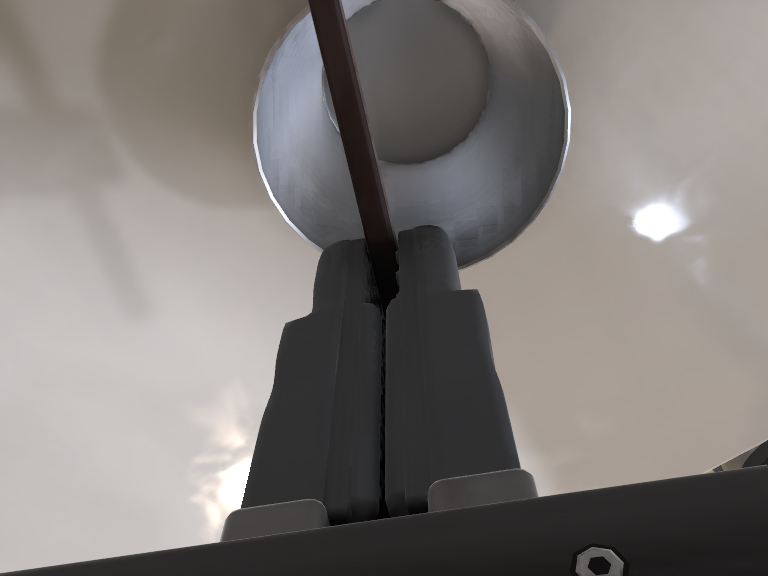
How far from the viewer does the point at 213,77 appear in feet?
0.783

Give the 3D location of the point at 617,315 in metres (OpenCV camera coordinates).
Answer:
(0.097, 0.011, 0.287)

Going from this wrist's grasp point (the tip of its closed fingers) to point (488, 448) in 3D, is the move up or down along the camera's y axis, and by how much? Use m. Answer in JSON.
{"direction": "down", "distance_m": 0.020}

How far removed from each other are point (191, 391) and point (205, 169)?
107 mm

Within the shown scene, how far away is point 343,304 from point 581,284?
0.179 m

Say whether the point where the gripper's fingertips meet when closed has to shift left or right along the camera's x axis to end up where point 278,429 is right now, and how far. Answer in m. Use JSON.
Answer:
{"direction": "left", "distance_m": 0.017}

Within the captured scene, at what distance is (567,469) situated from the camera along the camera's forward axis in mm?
332

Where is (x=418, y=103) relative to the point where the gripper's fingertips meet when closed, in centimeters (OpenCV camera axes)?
(1.0, -6.5, 8.7)

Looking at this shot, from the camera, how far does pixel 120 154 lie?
25.3 centimetres

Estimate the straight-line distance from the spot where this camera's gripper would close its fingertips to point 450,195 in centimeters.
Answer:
9.2

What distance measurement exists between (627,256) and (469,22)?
11.1 cm

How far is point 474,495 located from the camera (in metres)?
0.078

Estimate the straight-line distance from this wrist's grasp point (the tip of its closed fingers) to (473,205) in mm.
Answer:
85

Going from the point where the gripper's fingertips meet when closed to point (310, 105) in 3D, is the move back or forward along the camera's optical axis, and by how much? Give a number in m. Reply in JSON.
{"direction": "forward", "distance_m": 0.078}

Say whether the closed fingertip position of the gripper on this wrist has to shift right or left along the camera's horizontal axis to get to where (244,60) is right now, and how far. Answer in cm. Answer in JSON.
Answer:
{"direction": "left", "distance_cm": 5.0}

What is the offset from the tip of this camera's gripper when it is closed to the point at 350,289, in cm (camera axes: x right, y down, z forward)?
(-0.9, 0.0, -2.5)

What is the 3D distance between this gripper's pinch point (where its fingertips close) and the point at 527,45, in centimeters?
9.3

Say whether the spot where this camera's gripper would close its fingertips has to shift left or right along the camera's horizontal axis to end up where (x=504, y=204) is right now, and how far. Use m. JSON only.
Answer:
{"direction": "right", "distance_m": 0.035}

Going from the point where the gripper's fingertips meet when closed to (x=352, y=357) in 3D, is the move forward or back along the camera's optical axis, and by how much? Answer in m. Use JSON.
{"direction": "back", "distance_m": 0.044}

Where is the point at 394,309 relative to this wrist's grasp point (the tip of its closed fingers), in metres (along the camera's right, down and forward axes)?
(-0.001, 0.004, -0.034)
